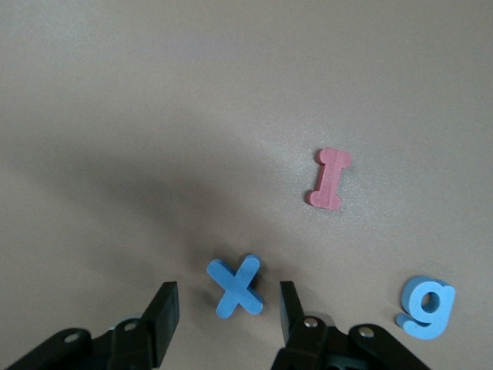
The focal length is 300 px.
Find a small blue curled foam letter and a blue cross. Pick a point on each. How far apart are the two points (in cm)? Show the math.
Small blue curled foam letter: pixel (425, 323), depth ≈ 16.3 cm
Blue cross: pixel (239, 293), depth ≈ 16.0 cm
Gap in the image plane ≈ 10.4 cm
Depth gap = 16.3 - 16.0 = 0.3 cm
Total distance = √(gap in the image plane² + depth gap²) = √(10.4² + 0.3²) = 10.4 cm
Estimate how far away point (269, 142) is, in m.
0.17
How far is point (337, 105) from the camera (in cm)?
16.4
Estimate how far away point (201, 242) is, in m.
0.17
